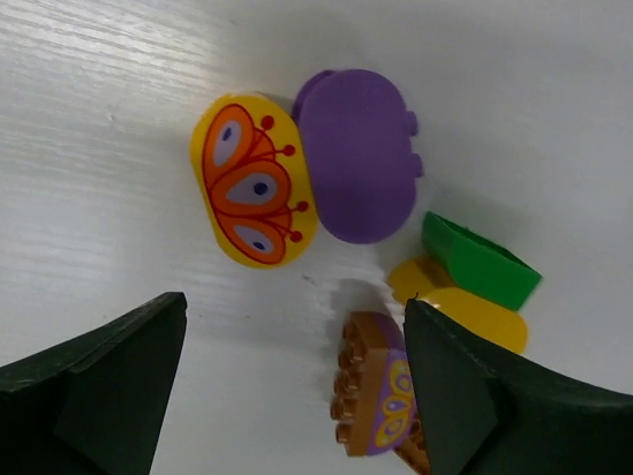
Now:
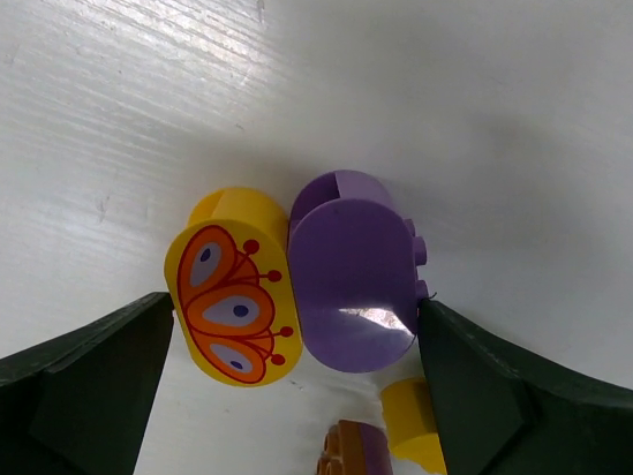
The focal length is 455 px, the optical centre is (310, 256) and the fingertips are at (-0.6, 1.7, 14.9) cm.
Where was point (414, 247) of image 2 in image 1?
[407, 120]
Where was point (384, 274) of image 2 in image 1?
[385, 143]
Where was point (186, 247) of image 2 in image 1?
[209, 128]
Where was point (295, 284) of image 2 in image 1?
[308, 157]
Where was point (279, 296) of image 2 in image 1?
[294, 171]
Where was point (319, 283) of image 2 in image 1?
[330, 154]
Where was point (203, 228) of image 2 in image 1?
[223, 108]
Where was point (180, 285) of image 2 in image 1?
[205, 166]
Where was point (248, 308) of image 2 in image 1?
[267, 185]
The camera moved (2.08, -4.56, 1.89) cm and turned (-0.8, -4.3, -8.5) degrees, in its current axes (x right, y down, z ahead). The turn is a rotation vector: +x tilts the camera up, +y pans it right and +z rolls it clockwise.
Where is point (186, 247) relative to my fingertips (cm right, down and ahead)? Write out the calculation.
In image 1: (209, 128)
Lens distortion: small
Without the rotation = (209, 128) rotated by (0.8, 4.3, 8.5) degrees = (264, 112)
Disparity in y = 112 − 247 = -135 px
Pixels from centre = 112 − 256 = -144 px
Depth = (focal length × move down − pixels from centre × move ahead) ÷ disparity = (455 × (-4.56) − (-144) × 1.89) ÷ (-135) = (-2074.8 − (-272.16)) ÷ (-135) = -1802.64 ÷ (-135) = 13.4 cm
Right of the camera = (x − centre x) × depth ÷ focal length = (186 − 310) × 13.4 ÷ 455 = -3.7 cm
Down from the camera = (y − centre y) × depth ÷ focal length = (247 − 256) × 13.4 ÷ 455 = -0.3 cm
From the fingertips = (right, down, depth) − fingertips = (-3.7, -0.3, 13.4) − (-0.6, 1.7, 14.9) = (-3.1, -2.0, -1.5) cm
Between the fingers? no
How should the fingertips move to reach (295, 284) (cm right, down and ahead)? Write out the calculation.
In image 1: (308, 157)
Lens distortion: small
Without the rotation = (308, 157) rotated by (0.8, 4.3, 8.5) degrees = (357, 153)
Disparity in y = 153 − 284 = -131 px
Pixels from centre = 153 − 256 = -103 px
Depth = (focal length × move down − pixels from centre × move ahead) ÷ disparity = (455 × (-4.56) − (-103) × 1.89) ÷ (-131) = (-2074.8 − (-194.67)) ÷ (-131) = -1880.13 ÷ (-131) = 14.4 cm
Right of the camera = (x − centre x) × depth ÷ focal length = (295 − 310) × 14.4 ÷ 455 = -0.5 cm
Down from the camera = (y − centre y) × depth ÷ focal length = (284 − 256) × 14.4 ÷ 455 = 0.9 cm
From the fingertips = (right, down, depth) − fingertips = (-0.5, 0.9, 14.4) − (-0.6, 1.7, 14.9) = (0.1, -0.8, -0.5) cm
Between the fingers? yes
